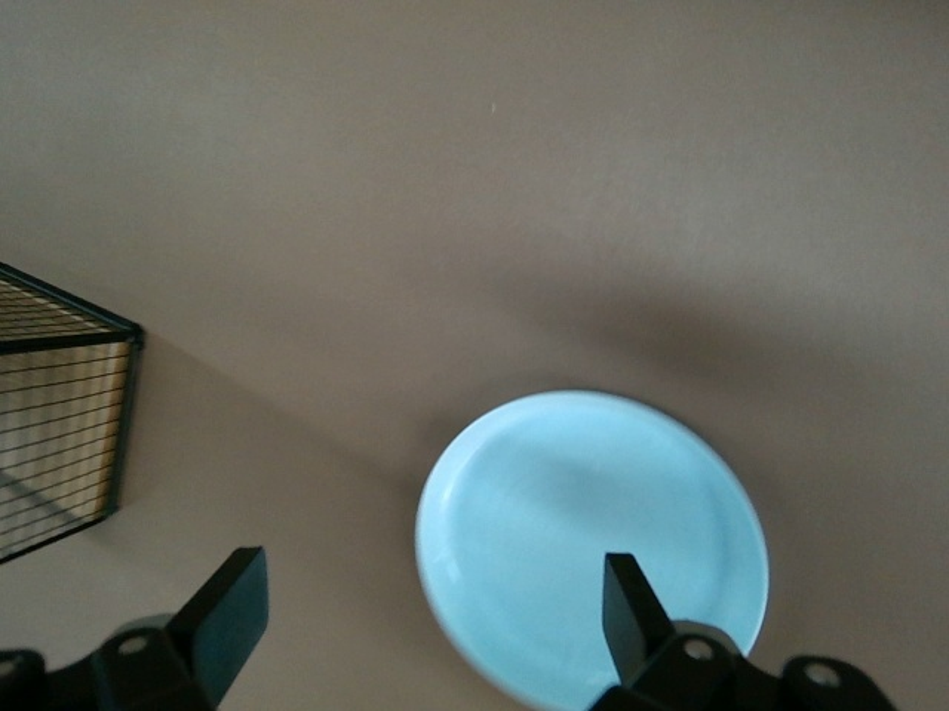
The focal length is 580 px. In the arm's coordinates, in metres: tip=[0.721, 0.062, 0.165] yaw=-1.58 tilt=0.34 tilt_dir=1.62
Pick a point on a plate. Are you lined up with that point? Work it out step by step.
Plate: at (561, 480)
Going straight down, the gripper lands at: (551, 430)
Offset right in the image ≈ 0.005 m
Offset up in the image ≈ -0.029 m
Image right, in the arm's axes = (cos(yaw), sin(yaw)) = (cos(-1.58), sin(-1.58)) = (-0.009, -1.000)
Image up, in the arm's axes = (-sin(yaw), cos(yaw)) = (1.000, -0.009)
Move = offset right × image right + offset up × image up = 0.005 × (-0.009, -1.000) + (-0.029) × (1.000, -0.009) = (-0.029, -0.005) m
Goal = tip + move = (0.721, 0.062) + (-0.029, -0.005) = (0.692, 0.057) m
Length of the move = √((-0.029)² + (-0.005)²) = 0.029 m
Lined up (within 0.02 m)? 0.029 ≥ 0.02, so no
